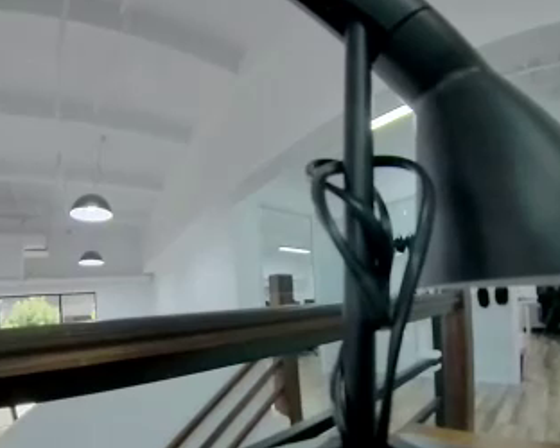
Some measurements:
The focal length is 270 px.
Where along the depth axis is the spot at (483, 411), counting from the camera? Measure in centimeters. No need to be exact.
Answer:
Around 149cm.
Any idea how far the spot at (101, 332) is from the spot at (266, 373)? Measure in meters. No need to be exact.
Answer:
Around 1.90m.
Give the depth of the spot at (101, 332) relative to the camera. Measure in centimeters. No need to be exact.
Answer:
Around 28cm.
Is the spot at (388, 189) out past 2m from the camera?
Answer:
Yes.
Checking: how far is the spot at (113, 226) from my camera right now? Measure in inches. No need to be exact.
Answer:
Around 231in.
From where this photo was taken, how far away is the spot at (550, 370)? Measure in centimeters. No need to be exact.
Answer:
Around 187cm.
